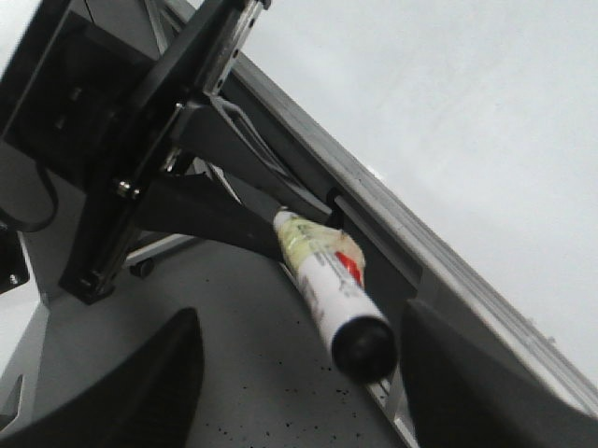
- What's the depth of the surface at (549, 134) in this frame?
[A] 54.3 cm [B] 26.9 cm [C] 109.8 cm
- [B]
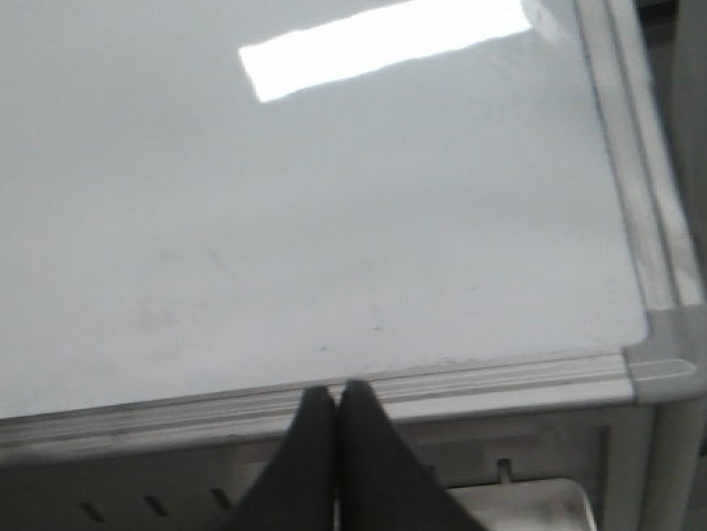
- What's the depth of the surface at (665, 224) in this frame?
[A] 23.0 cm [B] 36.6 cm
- [A]
